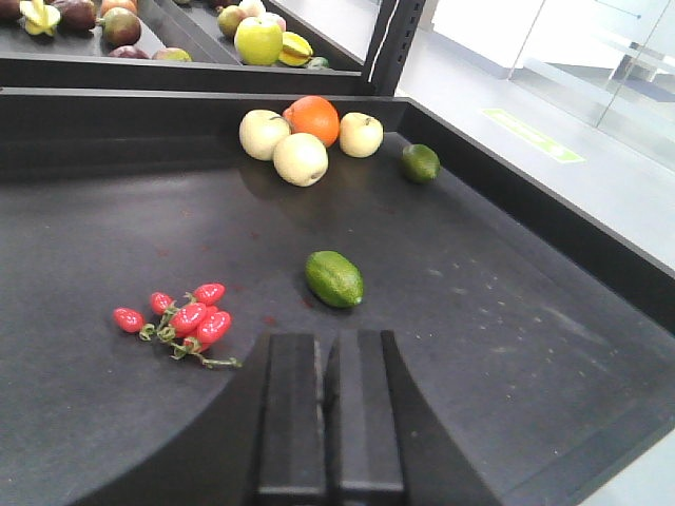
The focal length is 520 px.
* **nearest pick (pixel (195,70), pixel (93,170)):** pixel (93,170)
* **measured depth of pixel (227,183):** 772 millimetres
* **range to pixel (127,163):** 749 millimetres
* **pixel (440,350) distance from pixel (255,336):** 210 millimetres
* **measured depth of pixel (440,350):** 588 millimetres
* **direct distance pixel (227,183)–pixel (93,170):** 181 millimetres
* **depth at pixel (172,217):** 671 millimetres
